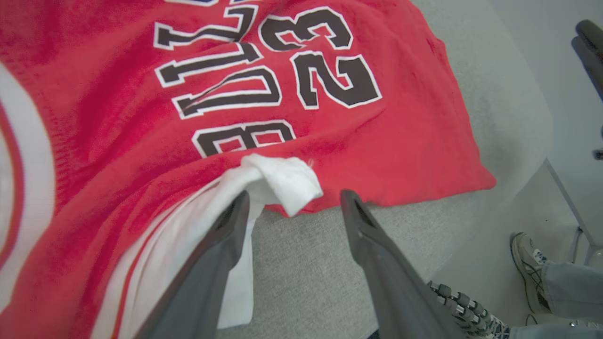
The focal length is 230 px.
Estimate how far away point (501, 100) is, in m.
0.32
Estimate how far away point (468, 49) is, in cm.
31.5
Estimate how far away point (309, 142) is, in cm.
14.4
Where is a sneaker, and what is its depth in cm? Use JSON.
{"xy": [528, 258], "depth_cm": 75.7}
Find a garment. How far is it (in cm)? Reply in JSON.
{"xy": [156, 87], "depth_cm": 12.2}
